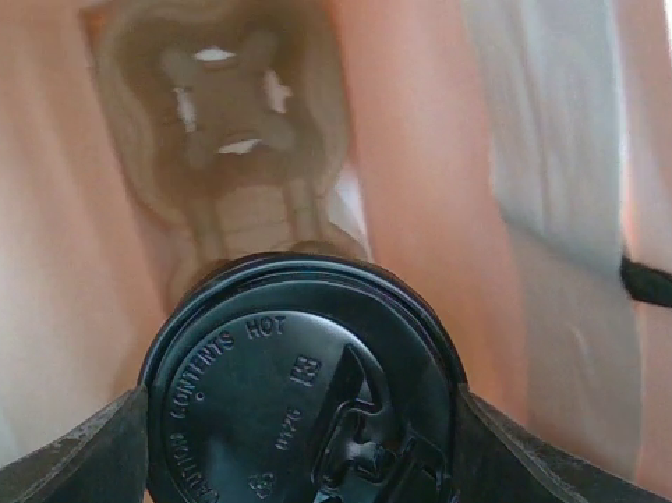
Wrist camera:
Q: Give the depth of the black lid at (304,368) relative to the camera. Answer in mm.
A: 141 millimetres
